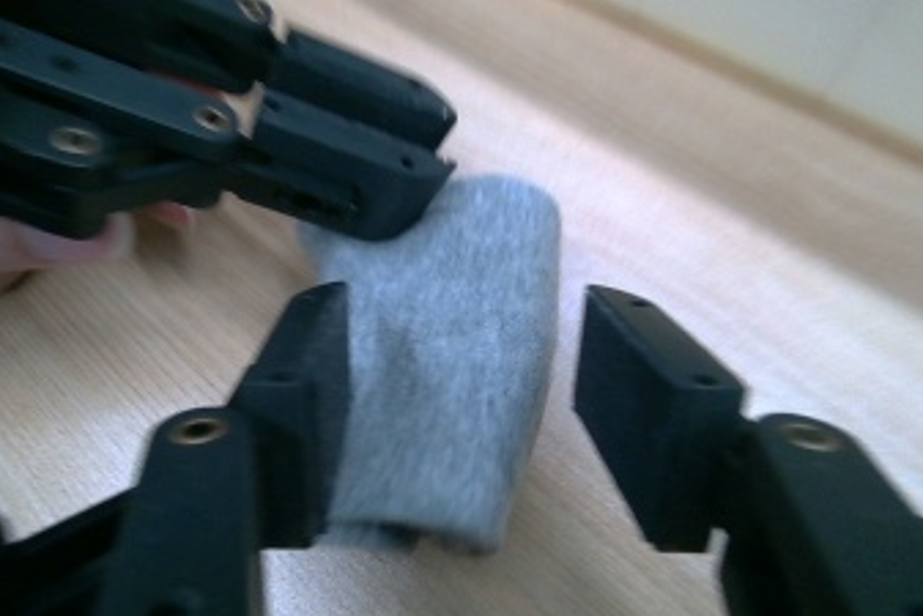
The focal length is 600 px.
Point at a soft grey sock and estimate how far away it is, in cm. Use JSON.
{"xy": [450, 286], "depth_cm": 10.0}
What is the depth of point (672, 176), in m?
0.16
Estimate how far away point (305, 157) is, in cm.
11.0
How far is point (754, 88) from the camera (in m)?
0.17
